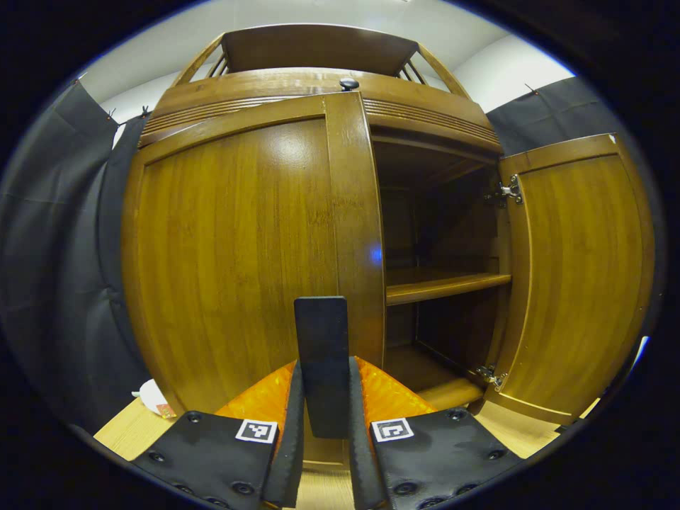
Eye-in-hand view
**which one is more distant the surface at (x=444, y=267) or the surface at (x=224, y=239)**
the surface at (x=444, y=267)

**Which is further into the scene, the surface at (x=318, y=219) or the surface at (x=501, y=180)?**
the surface at (x=501, y=180)

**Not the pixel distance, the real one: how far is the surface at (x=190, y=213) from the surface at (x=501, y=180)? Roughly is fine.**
0.45 m

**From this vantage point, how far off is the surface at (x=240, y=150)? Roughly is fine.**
0.18 m

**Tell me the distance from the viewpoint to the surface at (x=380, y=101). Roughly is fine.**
0.25 m

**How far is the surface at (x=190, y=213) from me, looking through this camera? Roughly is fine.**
0.19 m

